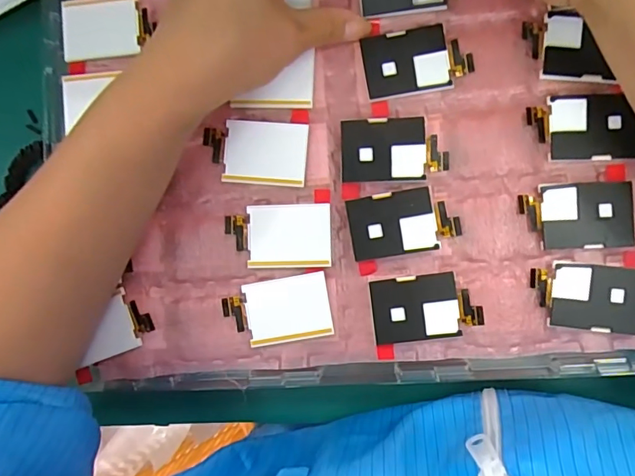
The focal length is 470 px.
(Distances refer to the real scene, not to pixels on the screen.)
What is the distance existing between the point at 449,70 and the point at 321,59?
71 mm

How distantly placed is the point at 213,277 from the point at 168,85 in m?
0.112

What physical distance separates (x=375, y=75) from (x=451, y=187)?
0.074 m

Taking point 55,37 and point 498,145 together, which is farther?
point 55,37

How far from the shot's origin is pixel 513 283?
24.7 cm

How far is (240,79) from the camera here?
214 millimetres

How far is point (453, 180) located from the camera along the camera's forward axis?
0.256 metres

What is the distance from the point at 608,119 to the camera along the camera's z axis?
0.794 ft

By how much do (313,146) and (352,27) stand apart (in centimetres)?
6.7

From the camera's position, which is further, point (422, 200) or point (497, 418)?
point (422, 200)

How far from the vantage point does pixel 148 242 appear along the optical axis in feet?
0.884

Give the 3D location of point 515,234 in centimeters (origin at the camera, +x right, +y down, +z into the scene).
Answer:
(10.6, -0.2, 24.8)

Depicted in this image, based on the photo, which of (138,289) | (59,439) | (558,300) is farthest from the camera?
(138,289)

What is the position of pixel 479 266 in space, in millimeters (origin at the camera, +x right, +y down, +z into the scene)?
(87, 15, 249)

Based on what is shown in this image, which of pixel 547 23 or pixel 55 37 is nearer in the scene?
pixel 547 23

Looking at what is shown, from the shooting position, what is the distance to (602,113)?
242 millimetres

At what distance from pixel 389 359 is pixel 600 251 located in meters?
0.127

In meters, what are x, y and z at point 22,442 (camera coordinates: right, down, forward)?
(-0.118, 0.082, 0.194)

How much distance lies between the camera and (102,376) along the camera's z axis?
27.7cm

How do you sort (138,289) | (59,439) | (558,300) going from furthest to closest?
(138,289) → (558,300) → (59,439)

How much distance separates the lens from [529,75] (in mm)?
250

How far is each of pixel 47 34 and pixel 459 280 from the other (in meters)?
0.275

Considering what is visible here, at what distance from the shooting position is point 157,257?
273 mm
